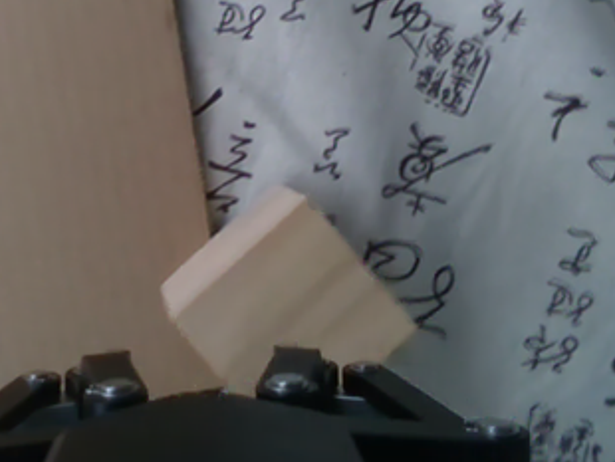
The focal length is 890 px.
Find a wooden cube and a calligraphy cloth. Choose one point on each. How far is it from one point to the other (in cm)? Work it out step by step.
Wooden cube: pixel (288, 286), depth ≈ 29.5 cm
Calligraphy cloth: pixel (530, 64), depth ≈ 35.3 cm
Offset in the image plane ≈ 12.5 cm
Depth offset = 35.3 - 29.5 = 5.8 cm
Distance = √(offset in the image plane² + depth offset²) = √(12.5² + 5.8²) = 13.8 cm
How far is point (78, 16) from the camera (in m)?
0.35
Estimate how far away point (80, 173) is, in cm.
34.9
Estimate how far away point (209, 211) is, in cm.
35.6
